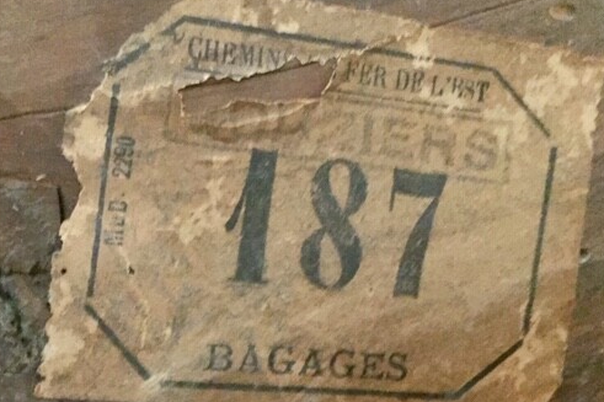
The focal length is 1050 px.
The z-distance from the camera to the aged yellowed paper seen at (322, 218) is 15.7 cm.
